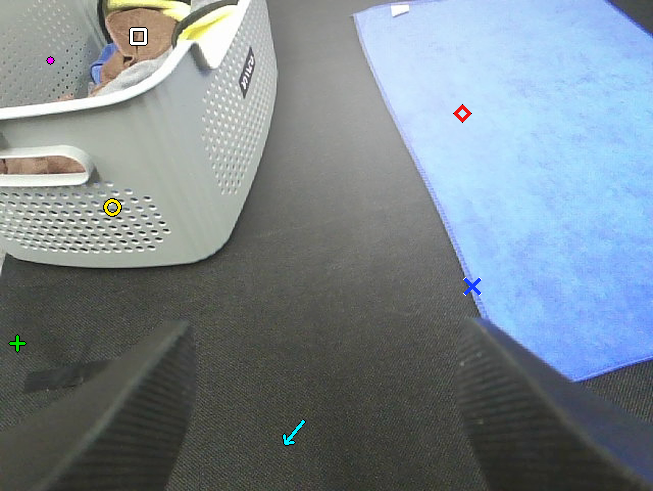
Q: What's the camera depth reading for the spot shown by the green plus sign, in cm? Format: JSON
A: {"answer_cm": 43}
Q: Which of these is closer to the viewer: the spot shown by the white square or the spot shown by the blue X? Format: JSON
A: {"answer": "spot shown by the blue X"}
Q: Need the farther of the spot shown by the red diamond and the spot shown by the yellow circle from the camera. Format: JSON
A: {"answer": "spot shown by the red diamond"}
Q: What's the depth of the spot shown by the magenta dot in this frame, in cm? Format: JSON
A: {"answer_cm": 57}
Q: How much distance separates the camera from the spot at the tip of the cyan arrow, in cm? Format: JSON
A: {"answer_cm": 35}
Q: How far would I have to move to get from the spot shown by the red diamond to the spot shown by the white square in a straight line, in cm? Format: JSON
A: {"answer_cm": 39}
